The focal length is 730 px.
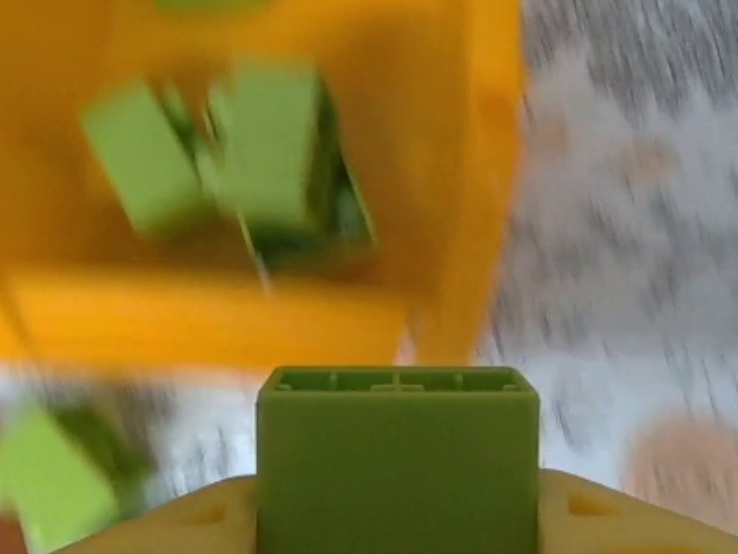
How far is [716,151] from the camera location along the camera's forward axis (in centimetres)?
20.9

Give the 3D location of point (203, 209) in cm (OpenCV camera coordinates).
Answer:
(-4.4, -1.8, 19.2)

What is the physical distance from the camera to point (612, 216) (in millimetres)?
208

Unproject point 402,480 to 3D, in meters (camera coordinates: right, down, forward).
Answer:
(0.004, 0.021, 0.078)

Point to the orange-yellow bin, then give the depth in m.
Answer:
(489, 69), 0.134 m

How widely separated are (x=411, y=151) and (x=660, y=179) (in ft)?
0.240

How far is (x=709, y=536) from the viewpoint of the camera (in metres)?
0.073

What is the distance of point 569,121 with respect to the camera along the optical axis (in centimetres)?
21.2

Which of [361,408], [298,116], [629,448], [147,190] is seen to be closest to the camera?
[361,408]

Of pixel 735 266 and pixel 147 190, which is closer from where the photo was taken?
pixel 147 190

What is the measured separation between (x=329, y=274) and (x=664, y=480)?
10.7cm

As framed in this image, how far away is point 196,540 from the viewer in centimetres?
7.6

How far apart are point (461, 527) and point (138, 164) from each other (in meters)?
0.130

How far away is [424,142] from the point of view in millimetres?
209

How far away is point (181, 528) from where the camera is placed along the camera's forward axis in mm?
78

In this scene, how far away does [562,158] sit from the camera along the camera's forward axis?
21.0 cm

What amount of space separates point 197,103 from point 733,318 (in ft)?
0.544

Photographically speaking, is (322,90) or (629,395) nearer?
(322,90)

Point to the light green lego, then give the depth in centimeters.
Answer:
(396, 536), 7.8 centimeters
